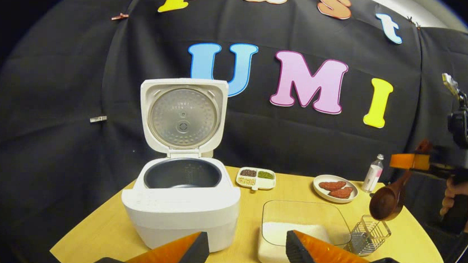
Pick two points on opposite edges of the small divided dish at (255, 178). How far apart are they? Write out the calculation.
True size ≈ 16.1 cm
Edge pixels: (236, 177), (276, 182)
Size in pixels = √((276 − 236)² + (182 − 177)²) = 40 px
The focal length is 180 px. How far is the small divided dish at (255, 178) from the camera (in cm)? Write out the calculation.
Depth = focal length × true size / size in pixels = 180 × 16.1 / 40 = 72.5 cm
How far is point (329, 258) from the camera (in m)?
0.090
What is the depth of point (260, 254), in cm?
33.0
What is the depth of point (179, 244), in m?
0.116
